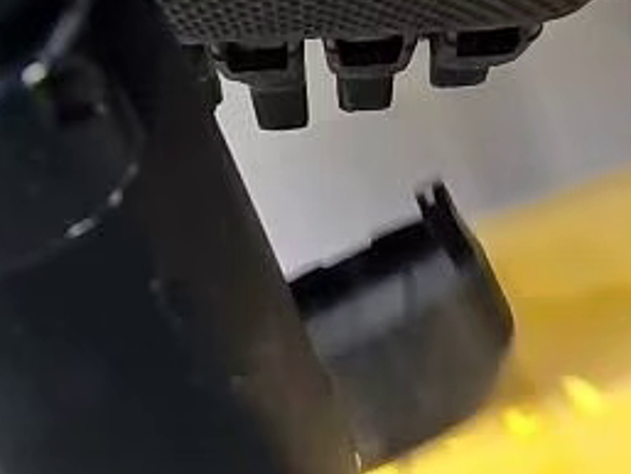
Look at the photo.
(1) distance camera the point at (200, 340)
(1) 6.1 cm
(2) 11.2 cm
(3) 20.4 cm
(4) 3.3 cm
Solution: (1) 6.1 cm
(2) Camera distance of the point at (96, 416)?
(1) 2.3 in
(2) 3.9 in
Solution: (1) 2.3 in
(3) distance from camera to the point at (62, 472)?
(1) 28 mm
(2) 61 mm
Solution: (2) 61 mm
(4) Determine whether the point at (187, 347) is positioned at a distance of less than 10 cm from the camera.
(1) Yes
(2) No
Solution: (1) Yes
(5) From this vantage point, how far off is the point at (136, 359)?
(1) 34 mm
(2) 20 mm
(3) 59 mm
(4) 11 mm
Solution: (3) 59 mm
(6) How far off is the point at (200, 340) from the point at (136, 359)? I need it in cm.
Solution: 0.6 cm
